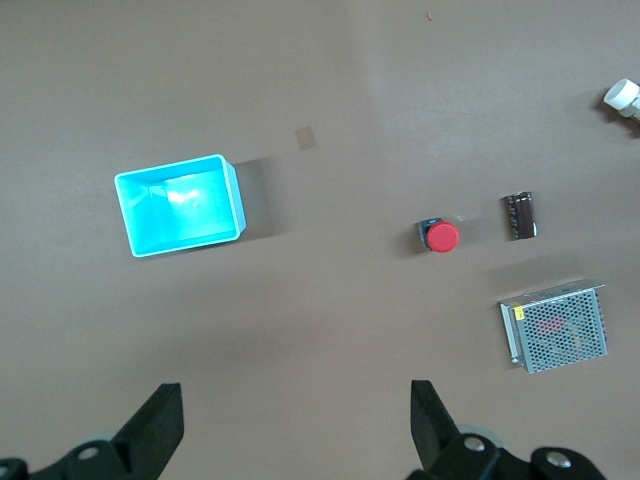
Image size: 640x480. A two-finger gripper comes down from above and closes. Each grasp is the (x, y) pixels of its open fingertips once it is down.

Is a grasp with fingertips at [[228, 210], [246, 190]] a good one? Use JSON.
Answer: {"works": false, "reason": "off_balance"}

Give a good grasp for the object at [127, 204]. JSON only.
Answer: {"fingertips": [[169, 156], [173, 183]]}

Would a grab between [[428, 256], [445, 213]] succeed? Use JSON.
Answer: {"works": true}

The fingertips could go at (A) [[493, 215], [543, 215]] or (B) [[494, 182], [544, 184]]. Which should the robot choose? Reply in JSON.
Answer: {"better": "A", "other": "misses"}

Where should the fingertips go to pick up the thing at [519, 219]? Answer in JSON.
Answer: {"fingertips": [[502, 218], [535, 212]]}

